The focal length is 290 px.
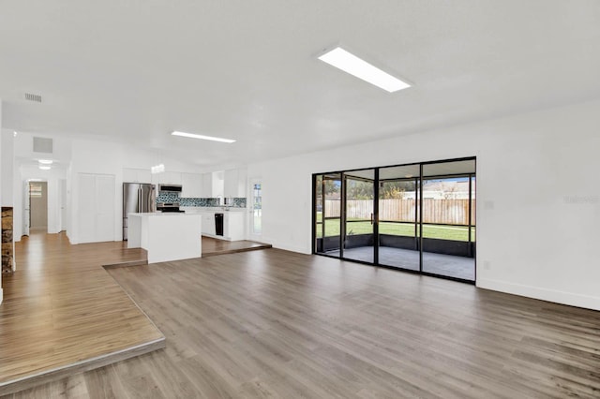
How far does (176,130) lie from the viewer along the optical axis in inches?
212

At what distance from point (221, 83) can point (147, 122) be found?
88.8 inches

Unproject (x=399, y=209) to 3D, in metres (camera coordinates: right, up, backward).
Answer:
(2.35, -0.23, -6.90)

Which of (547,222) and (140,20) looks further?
(547,222)

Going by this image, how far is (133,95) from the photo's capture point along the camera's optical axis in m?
3.58

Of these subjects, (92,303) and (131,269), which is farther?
(131,269)

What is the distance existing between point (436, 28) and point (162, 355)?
346cm

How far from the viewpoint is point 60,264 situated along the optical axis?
568cm

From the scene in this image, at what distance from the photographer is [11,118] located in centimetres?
451

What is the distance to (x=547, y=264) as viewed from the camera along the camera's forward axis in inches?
159

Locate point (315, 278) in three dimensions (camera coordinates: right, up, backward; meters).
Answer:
(0.27, -1.39, -5.16)

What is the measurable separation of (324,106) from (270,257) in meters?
4.27

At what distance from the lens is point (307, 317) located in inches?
135

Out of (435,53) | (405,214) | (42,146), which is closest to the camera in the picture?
(435,53)

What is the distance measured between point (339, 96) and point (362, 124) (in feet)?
4.33

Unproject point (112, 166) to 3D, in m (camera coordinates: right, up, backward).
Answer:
(-5.57, 0.99, -8.74)

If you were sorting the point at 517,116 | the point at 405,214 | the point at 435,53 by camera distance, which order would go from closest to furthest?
the point at 435,53 < the point at 517,116 < the point at 405,214

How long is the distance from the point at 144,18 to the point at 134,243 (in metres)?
6.92

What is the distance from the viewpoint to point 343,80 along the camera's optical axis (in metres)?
3.10

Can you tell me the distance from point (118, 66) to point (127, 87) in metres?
0.56

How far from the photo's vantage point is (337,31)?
2211 millimetres

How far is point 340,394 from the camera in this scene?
6.73 ft

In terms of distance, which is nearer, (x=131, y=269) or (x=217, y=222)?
(x=131, y=269)
